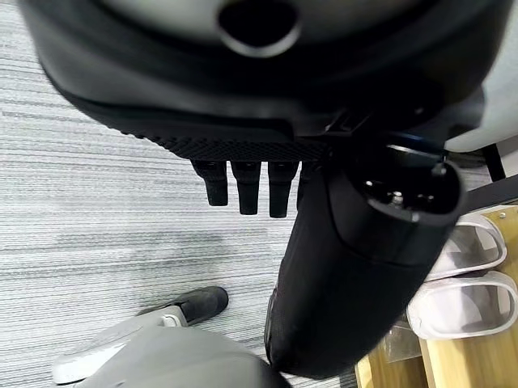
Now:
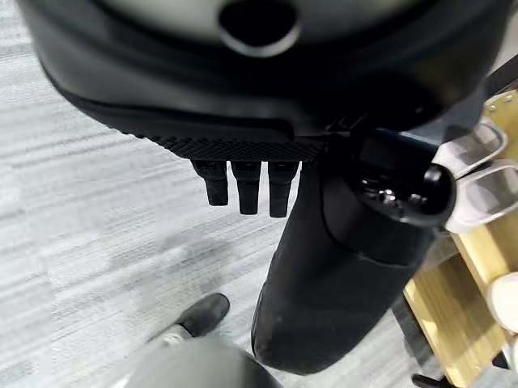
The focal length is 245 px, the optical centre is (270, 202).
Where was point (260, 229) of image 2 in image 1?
[224, 251]
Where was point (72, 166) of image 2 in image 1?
[59, 127]
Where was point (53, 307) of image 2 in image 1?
out of view
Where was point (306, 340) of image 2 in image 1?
on the gripper
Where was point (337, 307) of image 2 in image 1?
on the gripper
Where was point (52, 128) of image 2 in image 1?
hidden
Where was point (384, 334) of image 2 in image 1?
out of view
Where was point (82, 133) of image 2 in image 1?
hidden
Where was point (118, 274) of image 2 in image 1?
[60, 249]
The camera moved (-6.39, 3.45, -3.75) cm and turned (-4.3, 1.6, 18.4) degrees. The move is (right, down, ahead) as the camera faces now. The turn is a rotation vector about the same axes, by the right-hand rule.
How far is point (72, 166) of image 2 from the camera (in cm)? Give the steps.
Same point in image 1: (59, 127)
Lens distortion: small
Corrected for the turn = (59, 127) rotated by (4.3, -1.6, -18.4) degrees = (27, 180)
Shift in x = 27 − 72 = -45 px
Pixels from centre = 27 − 270 = -243 px
Depth = (focal length × move right − pixels from centre × move ahead) / shift = (245 × (-6.39) − (-243) × (-3.75)) / (-45) = (-1565.55 − 911.25) / (-45) = -2476.8 / (-45) = 55.0 cm
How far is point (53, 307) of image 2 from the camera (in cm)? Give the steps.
Same point in image 1: out of view, so can't triangulate
Depth by eye ≈ 49.9 cm
